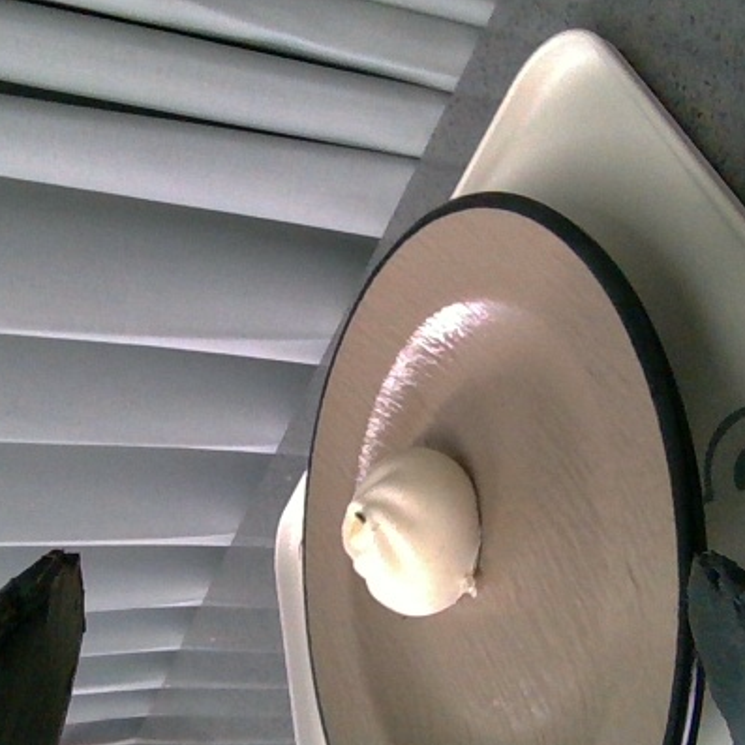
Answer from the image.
As far as I can tell, the tan plate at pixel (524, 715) is 21.6 centimetres from the camera.
In the wrist view, the vertical jog that puts the tool tip in line with the tan plate is 11.6 centimetres down.
In the left-right direction, the tan plate is displaced from the claw by 5.5 centimetres right.
